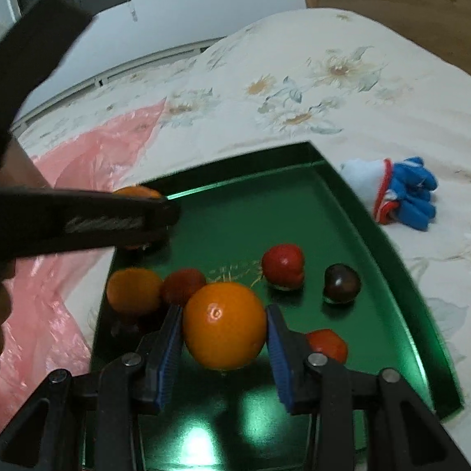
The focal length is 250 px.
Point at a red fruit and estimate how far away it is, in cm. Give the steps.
Pixel: (282, 262)
Endpoints: (282, 243), (282, 288)
Span in the image = 288 - 243 = 45 px
Real span ≈ 3.1 cm
Depth = focal length × real span / span in the image = 250 × 3.1 / 45 = 17.2 cm
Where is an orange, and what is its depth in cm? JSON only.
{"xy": [225, 317], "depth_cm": 9.9}
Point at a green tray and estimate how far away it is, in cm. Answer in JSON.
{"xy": [225, 430], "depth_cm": 12.4}
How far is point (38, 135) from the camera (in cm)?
83.9
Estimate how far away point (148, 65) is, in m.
1.545
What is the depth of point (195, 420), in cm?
13.2
